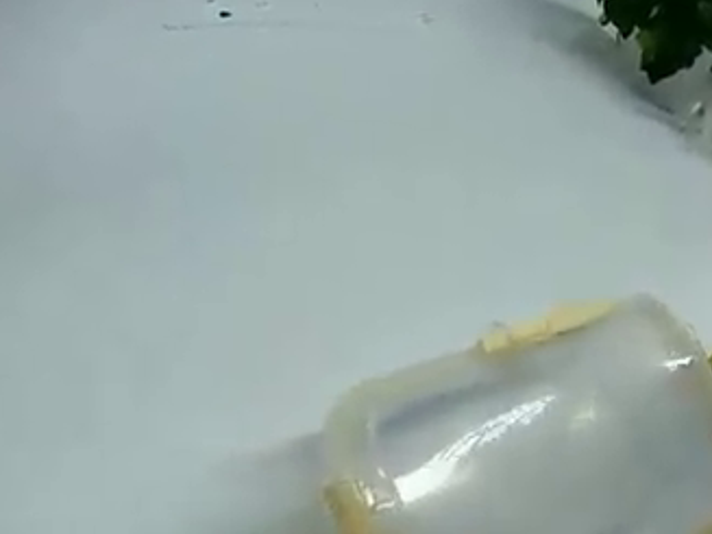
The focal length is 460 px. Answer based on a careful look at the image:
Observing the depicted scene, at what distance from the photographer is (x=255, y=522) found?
6.18 inches

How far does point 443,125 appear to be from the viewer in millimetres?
324

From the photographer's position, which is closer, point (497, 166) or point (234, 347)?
point (234, 347)

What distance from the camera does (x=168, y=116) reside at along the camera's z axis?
0.266 meters

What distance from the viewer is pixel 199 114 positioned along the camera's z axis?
273mm

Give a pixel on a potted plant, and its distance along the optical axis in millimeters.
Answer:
[704, 11], 390 millimeters

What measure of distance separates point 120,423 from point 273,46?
28.6 cm

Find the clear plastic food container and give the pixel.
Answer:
(541, 480)

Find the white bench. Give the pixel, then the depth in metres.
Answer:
(116,208), 0.222 metres

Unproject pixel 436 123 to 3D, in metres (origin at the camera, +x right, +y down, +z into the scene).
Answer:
(0.054, -0.106, 0.323)

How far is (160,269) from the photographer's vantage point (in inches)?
8.23

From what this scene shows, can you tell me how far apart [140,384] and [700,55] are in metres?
0.705

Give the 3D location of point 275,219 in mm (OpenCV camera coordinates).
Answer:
(-43, -25, 240)

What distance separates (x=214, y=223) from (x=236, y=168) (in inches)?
1.59

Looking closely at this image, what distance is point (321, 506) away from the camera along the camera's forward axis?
0.544 feet

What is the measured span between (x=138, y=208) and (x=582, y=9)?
2.663 ft

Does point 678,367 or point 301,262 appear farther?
point 301,262

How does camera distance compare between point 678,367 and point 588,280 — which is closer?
point 678,367

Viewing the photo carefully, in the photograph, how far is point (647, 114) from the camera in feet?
1.587

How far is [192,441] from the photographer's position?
17.0 centimetres
